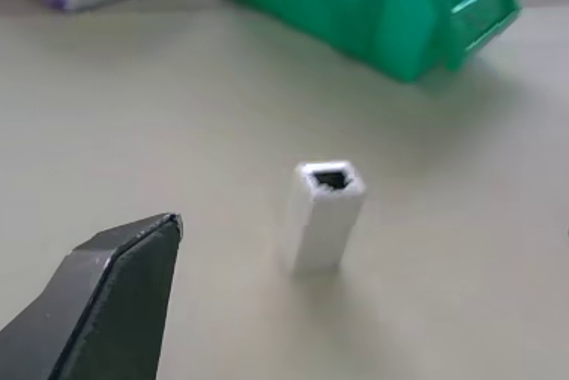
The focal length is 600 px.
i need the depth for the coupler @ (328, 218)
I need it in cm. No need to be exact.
Approximately 19 cm.
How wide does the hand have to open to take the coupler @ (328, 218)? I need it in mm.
Maybe 23 mm.
